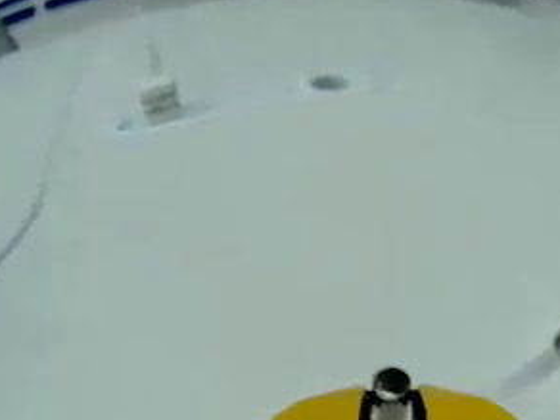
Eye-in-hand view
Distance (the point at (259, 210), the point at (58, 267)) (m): 0.145
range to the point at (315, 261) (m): 0.227
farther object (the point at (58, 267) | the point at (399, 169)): point at (399, 169)
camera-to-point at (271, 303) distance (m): 0.208
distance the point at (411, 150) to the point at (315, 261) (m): 0.136
